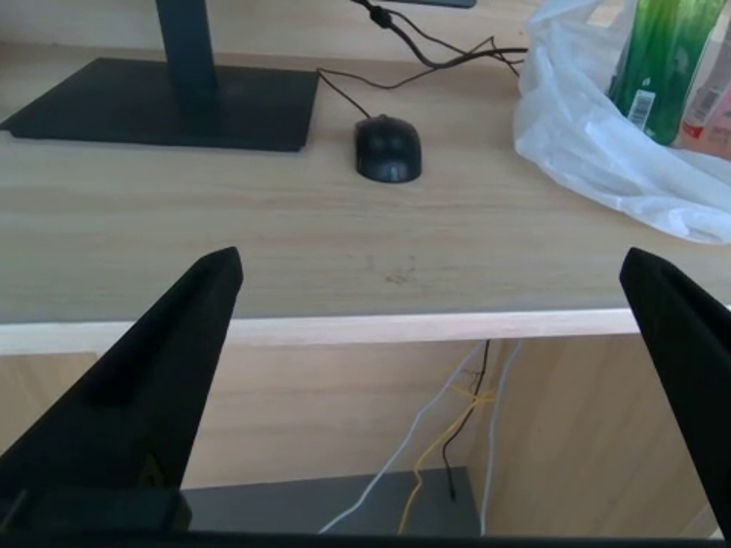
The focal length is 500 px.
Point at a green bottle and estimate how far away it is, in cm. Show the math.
Location: (675, 23)
Opposite edges: (625, 47), (695, 73)
Span in the image = √((695 − 625)² + (73 − 47)²) = 75 px
Actual span ≈ 5.7 cm
Distance = focal length × actual span / span in the image = 500 × 5.7 / 75 = 38.0 cm
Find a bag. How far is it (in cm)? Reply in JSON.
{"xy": [711, 200], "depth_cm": 31.4}
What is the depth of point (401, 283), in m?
0.27
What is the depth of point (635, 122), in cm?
41.0
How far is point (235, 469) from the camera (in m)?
1.10
